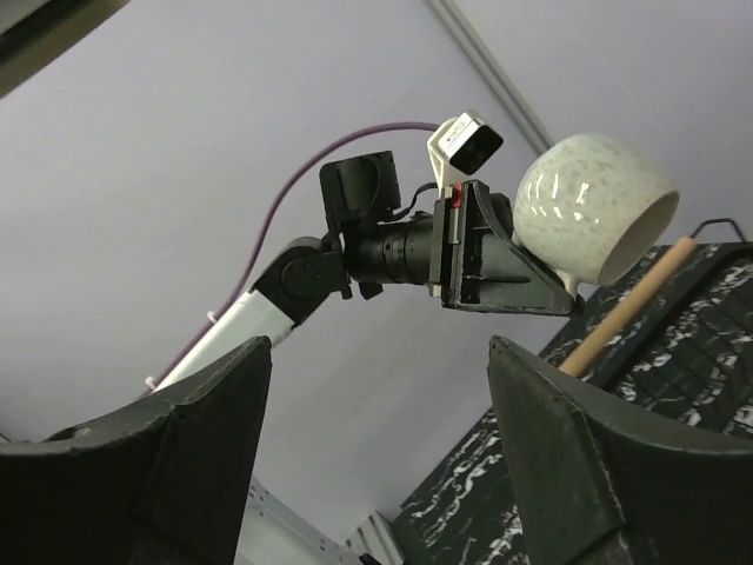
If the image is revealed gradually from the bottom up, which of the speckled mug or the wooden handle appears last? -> The speckled mug
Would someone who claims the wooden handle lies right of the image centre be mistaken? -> No
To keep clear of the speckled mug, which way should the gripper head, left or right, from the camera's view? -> Left
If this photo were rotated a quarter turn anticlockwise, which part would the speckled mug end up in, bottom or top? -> Top
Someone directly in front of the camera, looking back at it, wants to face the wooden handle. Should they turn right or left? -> Left
